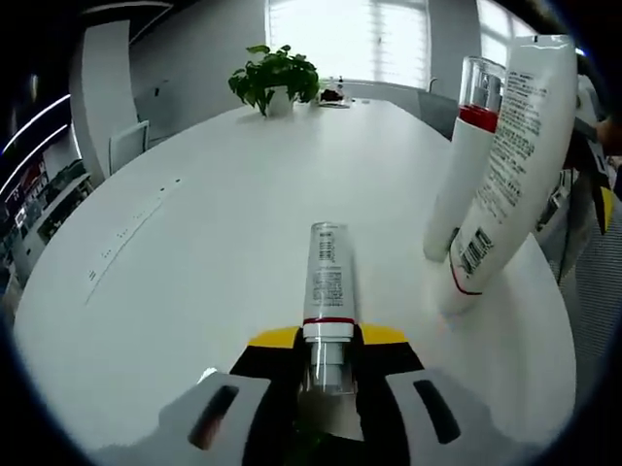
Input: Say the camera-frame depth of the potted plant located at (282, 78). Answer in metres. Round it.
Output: 0.59 m
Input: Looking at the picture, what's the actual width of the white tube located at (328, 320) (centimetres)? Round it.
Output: 3 cm
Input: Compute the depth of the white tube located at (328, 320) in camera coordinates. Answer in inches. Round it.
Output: 4 in
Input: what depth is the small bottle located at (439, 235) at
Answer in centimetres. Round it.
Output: 15 cm
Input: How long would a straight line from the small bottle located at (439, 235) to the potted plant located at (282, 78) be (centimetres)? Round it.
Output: 75 cm
